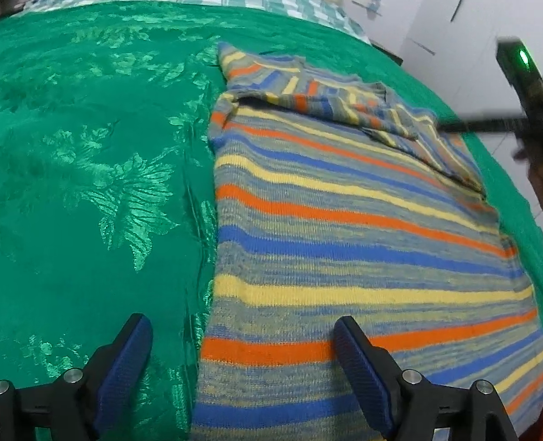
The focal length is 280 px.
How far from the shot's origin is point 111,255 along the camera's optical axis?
0.12 m

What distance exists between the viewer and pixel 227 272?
12.6cm

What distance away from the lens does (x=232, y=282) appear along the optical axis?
0.12 meters

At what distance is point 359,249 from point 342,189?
0.05 metres

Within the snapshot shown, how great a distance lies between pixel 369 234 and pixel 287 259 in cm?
6.5

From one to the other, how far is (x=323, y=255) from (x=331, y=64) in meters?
0.43

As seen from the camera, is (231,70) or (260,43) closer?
(231,70)

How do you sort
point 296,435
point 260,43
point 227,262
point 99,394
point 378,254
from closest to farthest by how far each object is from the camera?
1. point 99,394
2. point 296,435
3. point 227,262
4. point 378,254
5. point 260,43

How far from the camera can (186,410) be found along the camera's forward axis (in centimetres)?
8.7

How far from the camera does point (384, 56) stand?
0.82 meters

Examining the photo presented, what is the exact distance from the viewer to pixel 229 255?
0.13 meters

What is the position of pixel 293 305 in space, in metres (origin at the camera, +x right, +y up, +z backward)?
(0.011, -0.040, -0.127)

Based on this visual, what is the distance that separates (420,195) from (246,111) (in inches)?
6.79

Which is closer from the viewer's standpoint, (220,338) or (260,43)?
(220,338)

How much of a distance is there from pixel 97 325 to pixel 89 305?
0.01 meters

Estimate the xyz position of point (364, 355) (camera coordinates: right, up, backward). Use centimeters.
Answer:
(3.4, -4.6, -8.6)

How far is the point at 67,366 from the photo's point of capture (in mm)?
78

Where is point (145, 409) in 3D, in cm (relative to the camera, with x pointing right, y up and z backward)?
(-4.7, -7.2, -8.1)

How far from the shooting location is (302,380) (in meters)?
0.10

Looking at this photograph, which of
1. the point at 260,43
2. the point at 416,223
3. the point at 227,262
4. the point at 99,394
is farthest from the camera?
the point at 260,43

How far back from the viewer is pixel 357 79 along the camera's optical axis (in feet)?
1.26

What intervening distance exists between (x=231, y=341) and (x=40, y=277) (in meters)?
0.10
